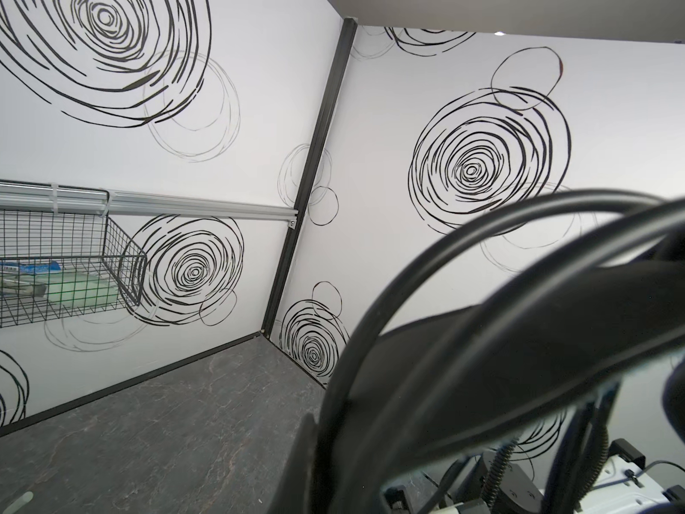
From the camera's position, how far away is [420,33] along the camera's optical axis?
726 millimetres

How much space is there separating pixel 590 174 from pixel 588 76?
17.1 cm

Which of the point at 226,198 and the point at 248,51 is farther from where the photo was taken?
the point at 226,198

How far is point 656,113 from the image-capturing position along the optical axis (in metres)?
0.527

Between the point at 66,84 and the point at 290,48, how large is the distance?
0.465m

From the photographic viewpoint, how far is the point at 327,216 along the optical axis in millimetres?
898

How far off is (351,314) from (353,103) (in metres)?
0.577

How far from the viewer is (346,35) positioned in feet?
2.650

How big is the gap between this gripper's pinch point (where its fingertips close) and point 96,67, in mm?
606

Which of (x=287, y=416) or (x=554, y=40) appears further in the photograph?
(x=287, y=416)

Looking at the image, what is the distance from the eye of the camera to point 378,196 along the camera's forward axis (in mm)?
803

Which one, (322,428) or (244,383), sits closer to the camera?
(322,428)

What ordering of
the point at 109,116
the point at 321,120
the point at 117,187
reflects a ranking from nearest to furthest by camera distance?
the point at 109,116
the point at 117,187
the point at 321,120

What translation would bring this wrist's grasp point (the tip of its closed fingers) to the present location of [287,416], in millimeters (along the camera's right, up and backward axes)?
(-137, -331, -634)

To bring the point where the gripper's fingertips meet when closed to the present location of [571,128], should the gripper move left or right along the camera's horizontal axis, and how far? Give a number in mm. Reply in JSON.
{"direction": "right", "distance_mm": 449}

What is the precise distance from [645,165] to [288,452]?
87.4 cm

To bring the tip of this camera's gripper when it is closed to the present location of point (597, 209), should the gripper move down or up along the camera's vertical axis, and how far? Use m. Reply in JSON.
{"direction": "up", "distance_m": 0.064}

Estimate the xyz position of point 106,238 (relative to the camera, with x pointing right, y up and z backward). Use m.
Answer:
(-0.432, 0.031, -0.502)

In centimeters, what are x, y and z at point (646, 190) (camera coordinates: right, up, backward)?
(53.6, 10.9, -53.7)

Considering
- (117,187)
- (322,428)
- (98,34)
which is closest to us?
(322,428)

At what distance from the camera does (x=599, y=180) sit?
0.567 metres

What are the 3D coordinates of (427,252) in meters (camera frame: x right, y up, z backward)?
(0.022, 0.001, -0.075)

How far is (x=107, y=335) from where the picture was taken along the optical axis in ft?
1.995

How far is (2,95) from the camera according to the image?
367 millimetres

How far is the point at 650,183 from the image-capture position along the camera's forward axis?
0.534 m

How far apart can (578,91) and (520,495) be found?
0.654m

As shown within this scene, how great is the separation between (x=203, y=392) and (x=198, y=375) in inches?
2.30
